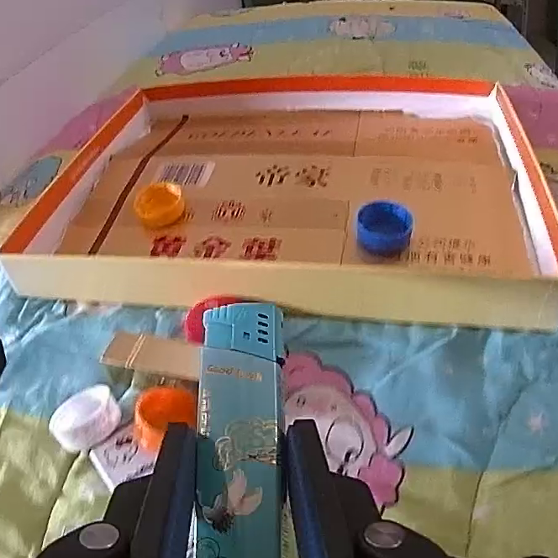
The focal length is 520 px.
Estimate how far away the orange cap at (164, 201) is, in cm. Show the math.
Physical size ≈ 3.2 cm
Endpoints: (135, 215), (183, 194)
Apparent size = √((183 - 135)² + (215 - 194)²) = 52 px
Distance from the camera = focal length · physical size / apparent size = 520 · 3.2 / 52 = 32.0 cm
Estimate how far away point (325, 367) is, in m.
0.222
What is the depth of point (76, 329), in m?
0.261
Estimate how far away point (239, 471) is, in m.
0.114
